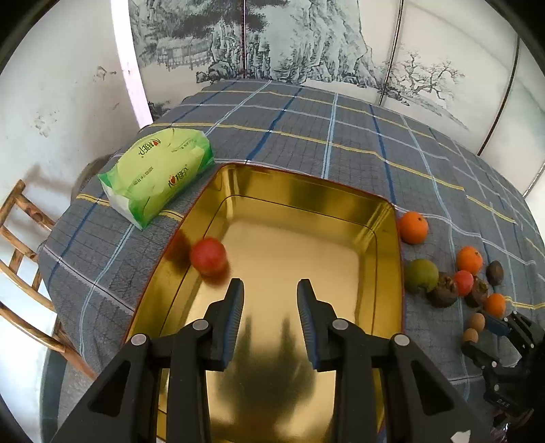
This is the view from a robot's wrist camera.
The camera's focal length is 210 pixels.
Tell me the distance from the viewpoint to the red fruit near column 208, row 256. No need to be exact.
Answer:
0.17 m
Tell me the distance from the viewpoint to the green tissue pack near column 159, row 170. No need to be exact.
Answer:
0.20 m
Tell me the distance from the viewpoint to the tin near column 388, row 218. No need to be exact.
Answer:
0.18 m
